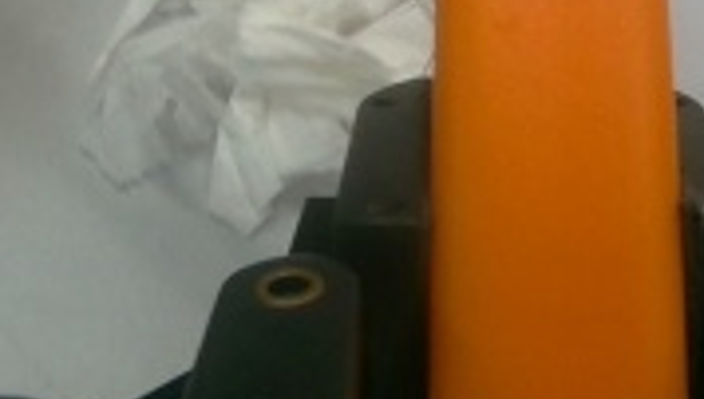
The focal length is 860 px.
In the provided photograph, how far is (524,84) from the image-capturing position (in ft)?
0.258

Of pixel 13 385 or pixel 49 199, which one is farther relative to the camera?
pixel 49 199

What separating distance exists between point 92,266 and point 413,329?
0.161 m

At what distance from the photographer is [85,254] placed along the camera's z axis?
22.7 centimetres

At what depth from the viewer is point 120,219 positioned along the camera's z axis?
0.758 ft

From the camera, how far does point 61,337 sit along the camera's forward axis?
217mm

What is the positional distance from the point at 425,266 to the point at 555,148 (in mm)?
16

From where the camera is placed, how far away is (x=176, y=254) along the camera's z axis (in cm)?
22.4

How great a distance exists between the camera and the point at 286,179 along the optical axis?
0.217m

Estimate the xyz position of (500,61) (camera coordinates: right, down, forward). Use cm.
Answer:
(1.4, -1.3, 8.0)

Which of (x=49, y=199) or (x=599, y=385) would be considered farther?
(x=49, y=199)

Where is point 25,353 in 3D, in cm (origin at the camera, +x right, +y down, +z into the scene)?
(-7.6, 3.5, 21.6)

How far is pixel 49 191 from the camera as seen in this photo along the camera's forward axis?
0.238 metres

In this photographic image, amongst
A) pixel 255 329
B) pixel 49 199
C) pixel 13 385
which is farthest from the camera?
pixel 49 199

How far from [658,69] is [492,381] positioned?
0.033 meters

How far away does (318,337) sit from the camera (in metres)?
0.068

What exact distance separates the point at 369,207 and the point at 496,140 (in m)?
0.013

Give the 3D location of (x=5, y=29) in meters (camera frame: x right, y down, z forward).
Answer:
(-0.105, -0.053, 0.270)

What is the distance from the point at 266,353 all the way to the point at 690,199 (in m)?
0.041

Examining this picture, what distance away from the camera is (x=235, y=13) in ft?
0.705

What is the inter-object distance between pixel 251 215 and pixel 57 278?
5.0 cm

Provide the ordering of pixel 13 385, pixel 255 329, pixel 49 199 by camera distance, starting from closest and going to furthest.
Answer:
pixel 255 329 → pixel 13 385 → pixel 49 199
